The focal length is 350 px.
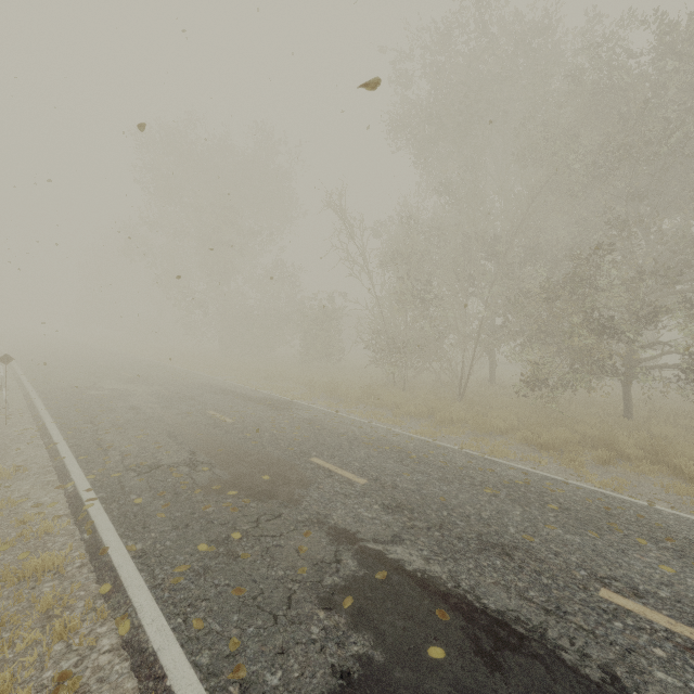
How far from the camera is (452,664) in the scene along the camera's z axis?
116 inches

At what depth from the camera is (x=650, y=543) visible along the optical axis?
4.87 m

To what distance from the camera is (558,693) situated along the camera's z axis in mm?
2732

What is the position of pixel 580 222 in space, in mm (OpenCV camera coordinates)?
(9896, -5258, 14695)

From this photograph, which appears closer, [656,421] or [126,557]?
[126,557]

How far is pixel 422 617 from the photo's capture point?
3404mm

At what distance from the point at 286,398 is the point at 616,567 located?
37.0ft

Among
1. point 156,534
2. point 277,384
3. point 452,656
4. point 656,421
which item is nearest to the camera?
point 452,656

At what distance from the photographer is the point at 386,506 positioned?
5.46 m

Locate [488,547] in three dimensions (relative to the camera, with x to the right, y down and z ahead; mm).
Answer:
(1854, 2622, 4547)

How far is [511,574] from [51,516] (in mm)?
6419

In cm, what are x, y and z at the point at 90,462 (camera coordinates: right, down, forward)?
(-505, 227, 683)

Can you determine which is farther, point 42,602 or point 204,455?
point 204,455

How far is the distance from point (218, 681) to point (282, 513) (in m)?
2.39

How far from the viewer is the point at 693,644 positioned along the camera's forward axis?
3.21 m

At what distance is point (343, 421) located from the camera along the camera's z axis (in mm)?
10742

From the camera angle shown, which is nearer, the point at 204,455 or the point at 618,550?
the point at 618,550

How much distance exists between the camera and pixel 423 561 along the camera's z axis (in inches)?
166

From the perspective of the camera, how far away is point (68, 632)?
330 cm

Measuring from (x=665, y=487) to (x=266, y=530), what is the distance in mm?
8368

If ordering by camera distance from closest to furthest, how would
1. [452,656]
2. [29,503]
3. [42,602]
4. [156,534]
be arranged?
[452,656], [42,602], [156,534], [29,503]

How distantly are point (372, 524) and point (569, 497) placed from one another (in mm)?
3902
